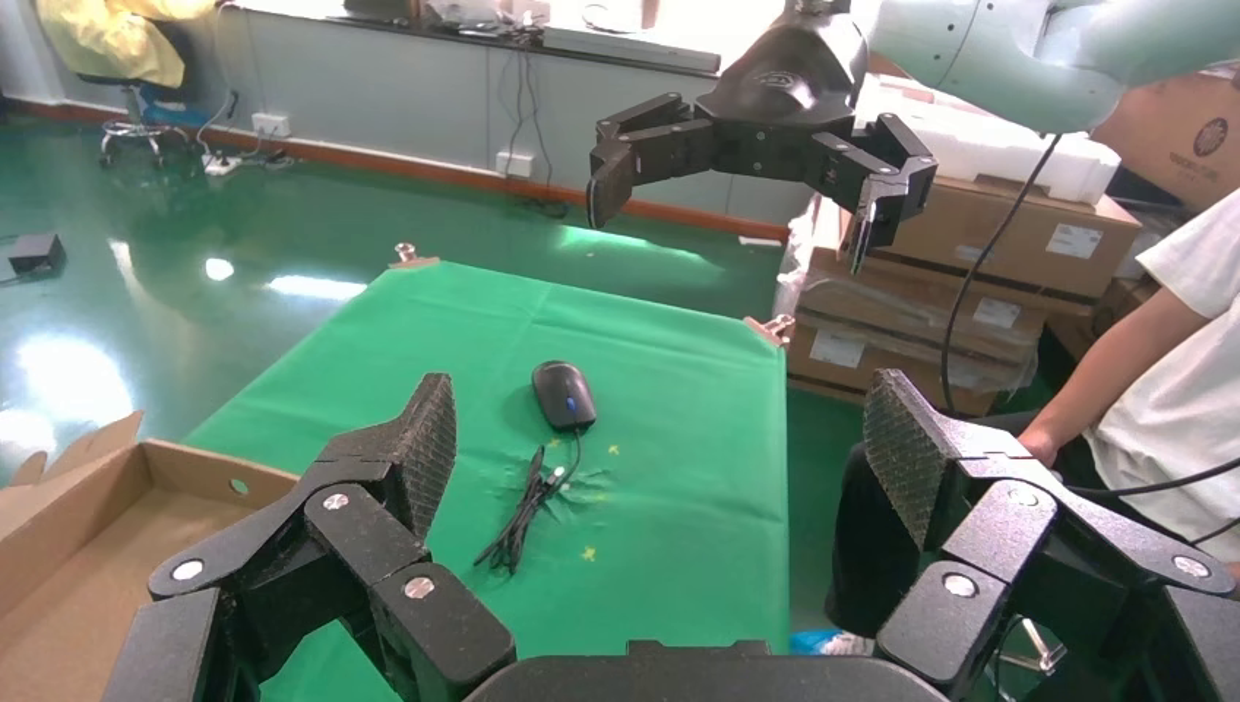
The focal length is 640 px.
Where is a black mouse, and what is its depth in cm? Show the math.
Pixel: (565, 394)
Edges: (539, 406), (587, 388)
Size in the image = √((587 − 539)² + (406 − 388)²) = 51 px
Actual size ≈ 5.5 cm
Depth = focal length × actual size / size in the image = 640 × 5.5 / 51 = 69.0 cm
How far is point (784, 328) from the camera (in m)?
0.919
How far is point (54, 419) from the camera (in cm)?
167.1
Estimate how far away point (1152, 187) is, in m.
1.863
